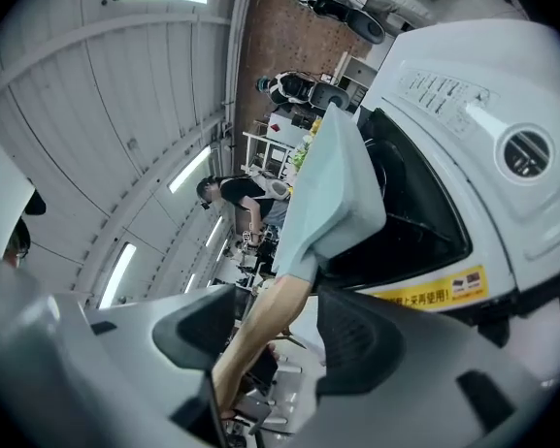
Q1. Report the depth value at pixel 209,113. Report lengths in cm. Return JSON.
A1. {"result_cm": 255}

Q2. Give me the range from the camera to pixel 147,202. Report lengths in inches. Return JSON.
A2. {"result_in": 76}

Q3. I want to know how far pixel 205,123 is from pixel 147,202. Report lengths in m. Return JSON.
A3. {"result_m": 1.95}

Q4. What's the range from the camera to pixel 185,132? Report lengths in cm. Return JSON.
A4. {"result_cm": 219}

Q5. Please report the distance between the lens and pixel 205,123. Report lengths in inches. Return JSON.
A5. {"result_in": 97}

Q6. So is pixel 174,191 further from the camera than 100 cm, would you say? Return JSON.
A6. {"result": true}

